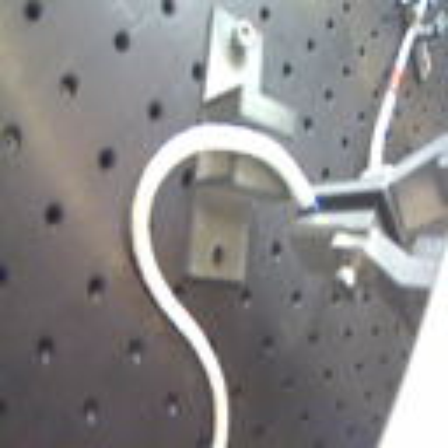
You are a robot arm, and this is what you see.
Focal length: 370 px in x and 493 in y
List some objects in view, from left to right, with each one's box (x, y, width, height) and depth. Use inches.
1. metal screw: [0, 126, 21, 28]; 4.6 in
2. metal bracket: [186, 7, 108, 277]; 5.4 in
3. metal screw: [234, 21, 22, 31]; 6.2 in
4. metal bracket: [402, 0, 46, 84]; 9.9 in

